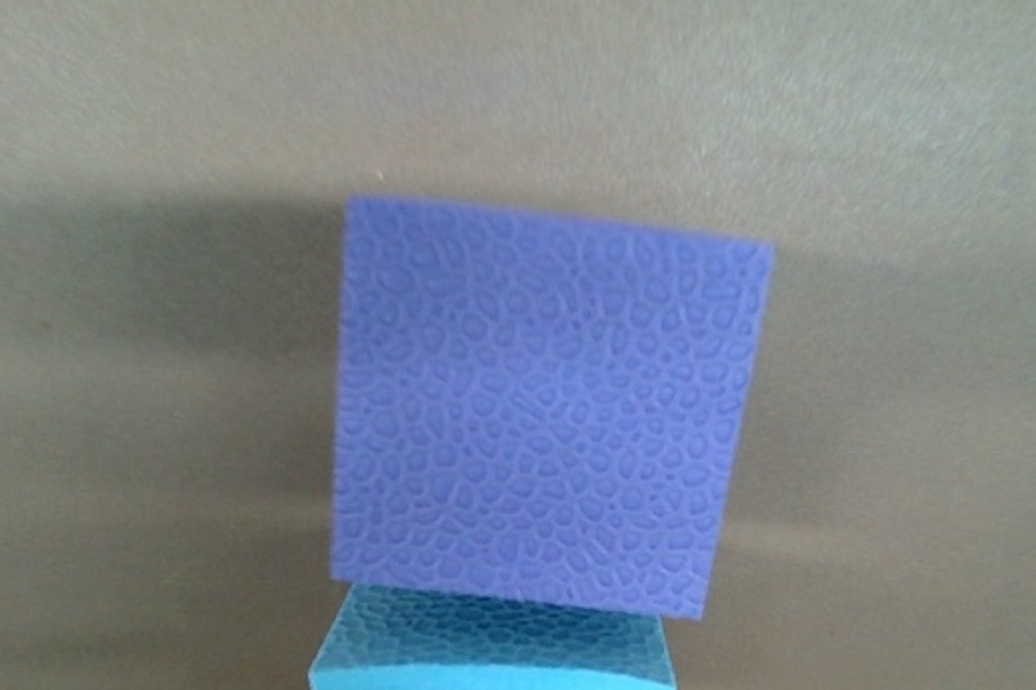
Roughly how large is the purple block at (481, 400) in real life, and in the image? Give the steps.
Physical size ≈ 5.7 cm
Edge pixels: (341, 385), (737, 429)
Size in pixels = √((737 − 341)² + (429 − 385)²) = 398 px
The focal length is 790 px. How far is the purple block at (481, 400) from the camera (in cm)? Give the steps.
Depth = focal length × physical size ÷ size in pixels = 790 × 5.7 ÷ 398 = 11.3 cm
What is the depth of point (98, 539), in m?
0.19
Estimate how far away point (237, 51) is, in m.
0.15
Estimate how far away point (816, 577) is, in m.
0.19
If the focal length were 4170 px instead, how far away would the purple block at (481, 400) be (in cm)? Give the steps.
Depth = focal length × physical size ÷ size in pixels = 4170 × 5.7 ÷ 398 = 59.7 cm
